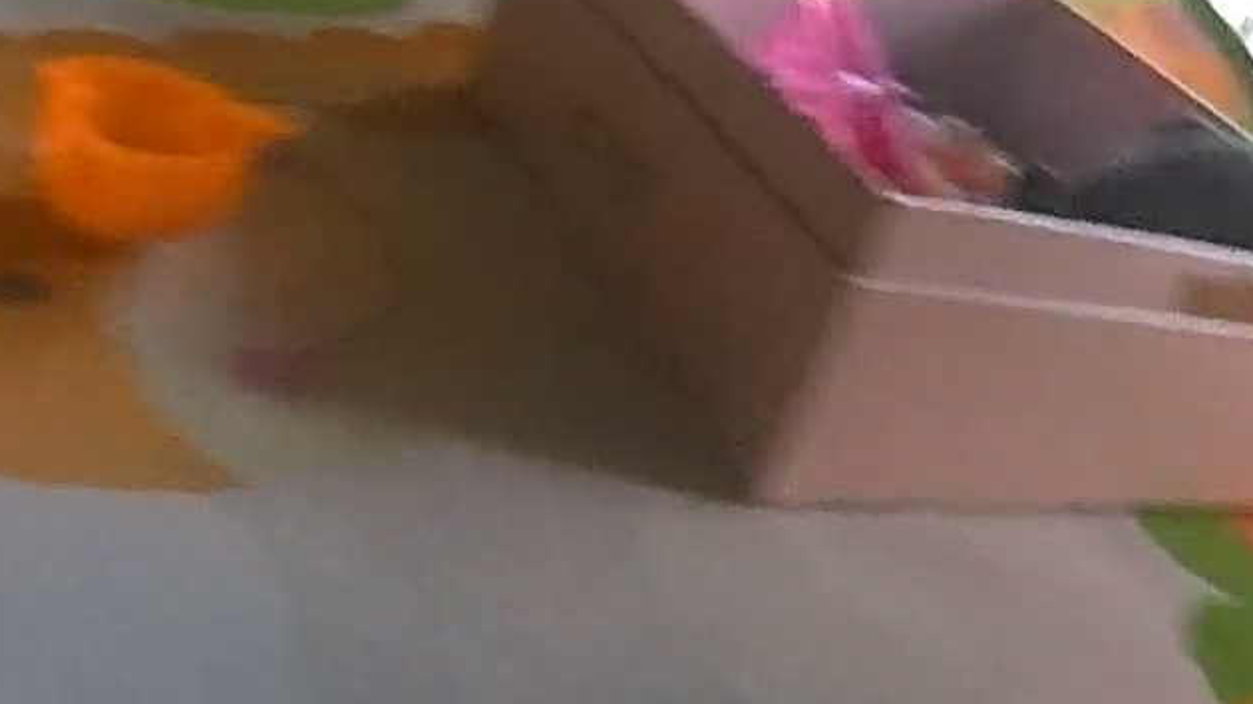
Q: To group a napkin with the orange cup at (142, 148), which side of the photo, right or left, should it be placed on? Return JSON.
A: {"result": "left"}
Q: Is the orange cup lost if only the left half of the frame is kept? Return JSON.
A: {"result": "no"}
